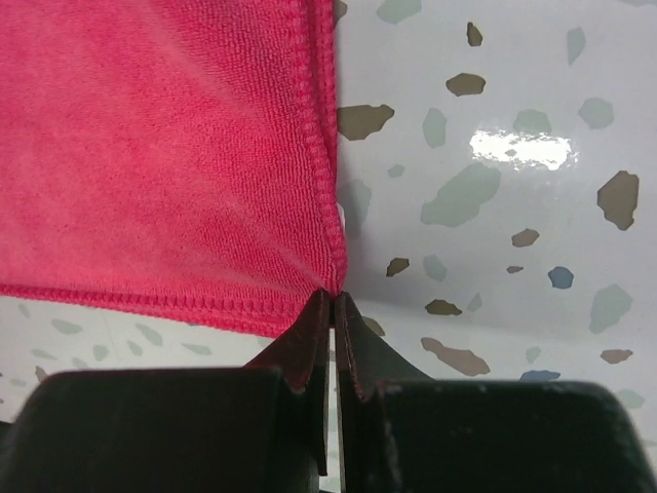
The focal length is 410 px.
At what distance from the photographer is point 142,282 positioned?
0.18 meters

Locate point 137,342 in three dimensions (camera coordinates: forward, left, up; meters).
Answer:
(0.199, 0.099, -0.045)

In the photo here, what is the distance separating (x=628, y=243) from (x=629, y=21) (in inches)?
2.57

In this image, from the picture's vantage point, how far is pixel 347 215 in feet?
0.46

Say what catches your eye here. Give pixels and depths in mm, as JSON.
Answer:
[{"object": "pink towel", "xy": [155, 144], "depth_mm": 145}]

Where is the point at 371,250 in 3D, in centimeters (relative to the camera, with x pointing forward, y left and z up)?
(14.7, -1.2, 0.1)

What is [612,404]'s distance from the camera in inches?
1.28

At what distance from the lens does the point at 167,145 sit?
144 mm

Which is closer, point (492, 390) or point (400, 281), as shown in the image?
point (492, 390)

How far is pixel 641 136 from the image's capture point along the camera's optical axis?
11.1 cm

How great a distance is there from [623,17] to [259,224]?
0.394 feet

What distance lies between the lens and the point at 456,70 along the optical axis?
0.367 feet

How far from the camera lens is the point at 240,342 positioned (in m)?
0.18

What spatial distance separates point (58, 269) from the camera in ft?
0.60

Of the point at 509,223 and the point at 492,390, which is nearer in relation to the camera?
the point at 492,390

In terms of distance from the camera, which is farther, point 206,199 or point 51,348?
point 51,348

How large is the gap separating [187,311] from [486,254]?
123 mm

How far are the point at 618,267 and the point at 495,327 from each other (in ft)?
0.15
